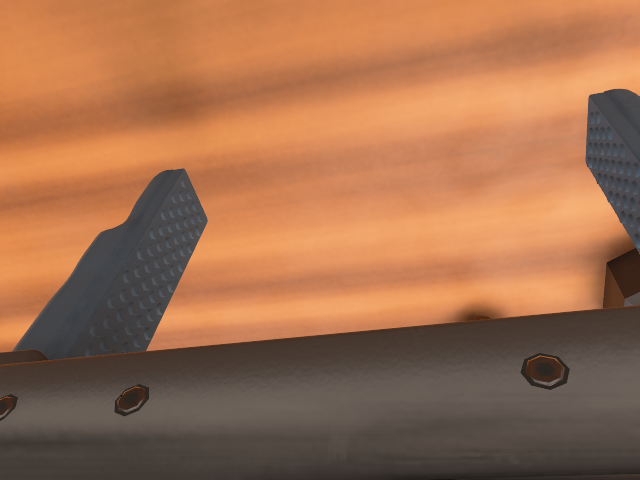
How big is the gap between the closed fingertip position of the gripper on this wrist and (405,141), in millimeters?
34

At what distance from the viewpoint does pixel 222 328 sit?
0.246 metres

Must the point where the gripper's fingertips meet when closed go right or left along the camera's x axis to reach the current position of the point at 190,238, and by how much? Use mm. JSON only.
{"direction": "left", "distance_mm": 54}

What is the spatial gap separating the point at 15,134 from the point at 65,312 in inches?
4.57

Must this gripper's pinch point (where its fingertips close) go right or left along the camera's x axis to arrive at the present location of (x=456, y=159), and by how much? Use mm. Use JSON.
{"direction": "right", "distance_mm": 31}

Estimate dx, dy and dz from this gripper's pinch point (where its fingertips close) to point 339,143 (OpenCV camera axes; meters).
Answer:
(-0.009, -0.012, 0.032)

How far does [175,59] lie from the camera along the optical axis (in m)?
0.170

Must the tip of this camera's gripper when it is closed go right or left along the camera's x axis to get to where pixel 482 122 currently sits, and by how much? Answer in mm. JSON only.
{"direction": "right", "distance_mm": 37}

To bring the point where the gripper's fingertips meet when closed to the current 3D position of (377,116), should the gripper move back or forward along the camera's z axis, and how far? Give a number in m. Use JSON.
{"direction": "forward", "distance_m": 0.024}

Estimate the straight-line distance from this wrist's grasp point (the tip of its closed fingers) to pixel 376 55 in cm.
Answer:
3.7

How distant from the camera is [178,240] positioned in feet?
0.481

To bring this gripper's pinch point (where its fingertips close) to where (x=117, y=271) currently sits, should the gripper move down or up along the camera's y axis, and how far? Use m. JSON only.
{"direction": "down", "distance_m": 0.029}

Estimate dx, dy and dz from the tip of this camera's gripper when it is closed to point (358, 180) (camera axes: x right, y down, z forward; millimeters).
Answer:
(-2, 0, 40)

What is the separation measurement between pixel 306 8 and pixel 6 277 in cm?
18.5

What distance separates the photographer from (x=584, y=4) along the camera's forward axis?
148mm

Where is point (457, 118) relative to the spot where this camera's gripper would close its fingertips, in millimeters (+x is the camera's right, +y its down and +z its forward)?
(29, -18, 21)

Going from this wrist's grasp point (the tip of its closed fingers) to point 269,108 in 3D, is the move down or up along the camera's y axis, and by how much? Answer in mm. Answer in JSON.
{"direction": "up", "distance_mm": 23}

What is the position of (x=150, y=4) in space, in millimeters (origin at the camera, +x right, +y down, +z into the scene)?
(-52, -72, 161)

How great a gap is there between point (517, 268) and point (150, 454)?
0.175m

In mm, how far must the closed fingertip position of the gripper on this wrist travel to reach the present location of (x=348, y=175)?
39
